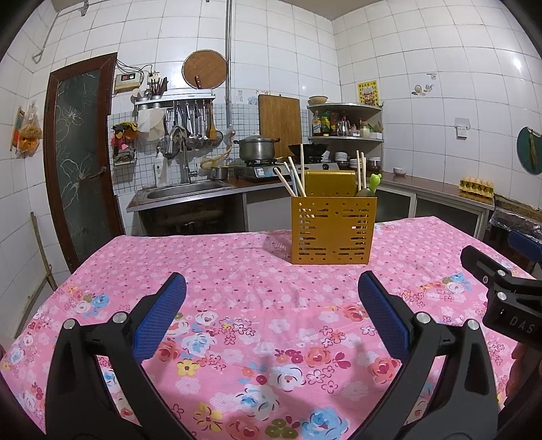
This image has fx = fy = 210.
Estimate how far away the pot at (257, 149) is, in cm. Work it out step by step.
True size ~ 17.0 cm
Edges: (256, 134), (257, 160)
Size in the image = sqrt((257 - 256)**2 + (160 - 134)**2) = 26 px
Distance from the camera = focal length * true size / size in the image = 210 * 17.0 / 26 = 137.3 cm
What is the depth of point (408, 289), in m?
0.269
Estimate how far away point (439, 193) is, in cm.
92.8
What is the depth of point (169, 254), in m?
0.420
